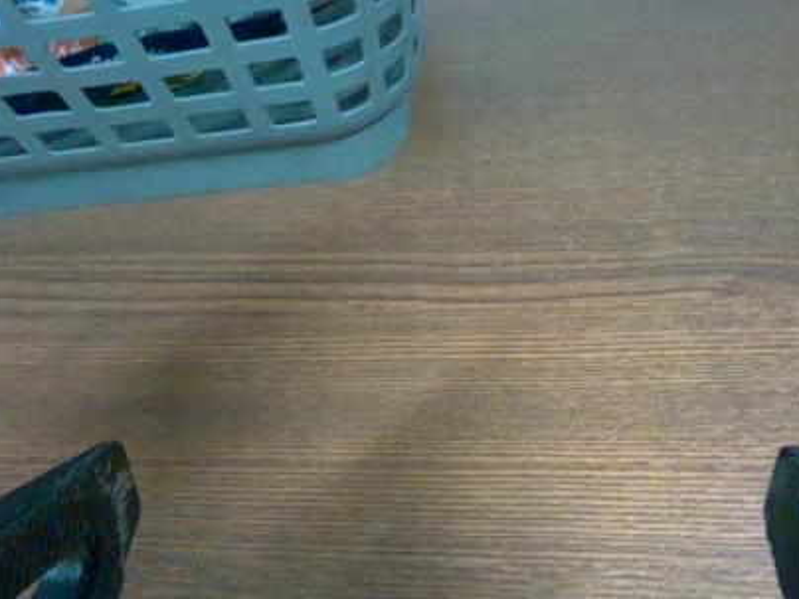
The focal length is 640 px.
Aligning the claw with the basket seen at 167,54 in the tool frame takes 12cm to the left and 3cm up.
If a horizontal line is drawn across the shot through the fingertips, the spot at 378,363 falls above it.
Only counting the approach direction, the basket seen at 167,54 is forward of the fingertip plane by 19cm.
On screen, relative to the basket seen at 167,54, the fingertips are lower.
